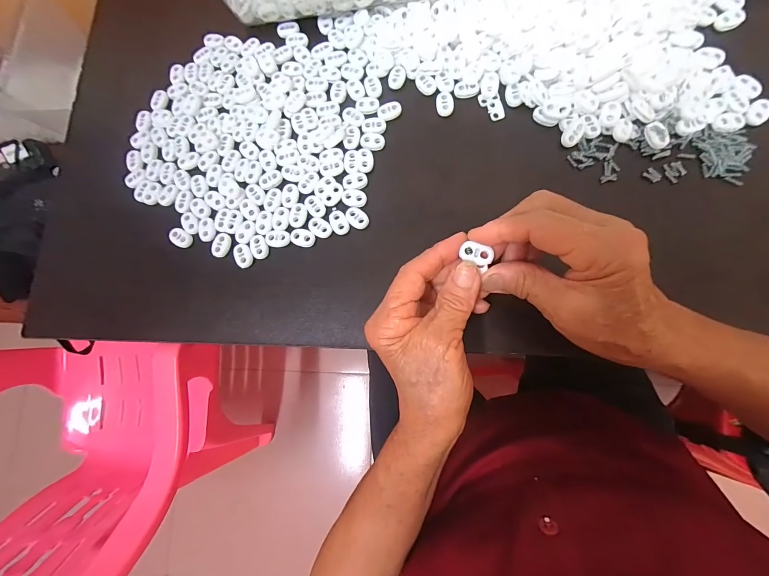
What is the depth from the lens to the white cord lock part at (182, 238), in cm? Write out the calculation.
Edges: (170, 230), (191, 245)
True size parallel to the image plane ~ 2.4 cm
Size in the image = sqrt((191 - 170)**2 + (245 - 230)**2) = 26 px
Focal length ~ 330 px
Depth = focal length * true size / size in the image = 330 * 2.4 / 26 = 30.5 cm
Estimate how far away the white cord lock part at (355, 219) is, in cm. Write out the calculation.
Edges: (346, 218), (369, 218)
True size parallel to the image plane ~ 2.0 cm
Size in the image = 369 - 346 = 23 px
Depth = focal length * true size / size in the image = 330 * 2.0 / 23 = 28.7 cm
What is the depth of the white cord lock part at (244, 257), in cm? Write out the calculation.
Edges: (243, 243), (243, 268)
True size parallel to the image plane ~ 2.2 cm
Size in the image = 268 - 243 = 25 px
Depth = focal length * true size / size in the image = 330 * 2.2 / 25 = 29.0 cm
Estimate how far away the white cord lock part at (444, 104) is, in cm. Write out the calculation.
Edges: (444, 91), (444, 117)
True size parallel to the image plane ~ 2.4 cm
Size in the image = 117 - 91 = 26 px
Depth = focal length * true size / size in the image = 330 * 2.4 / 26 = 30.5 cm
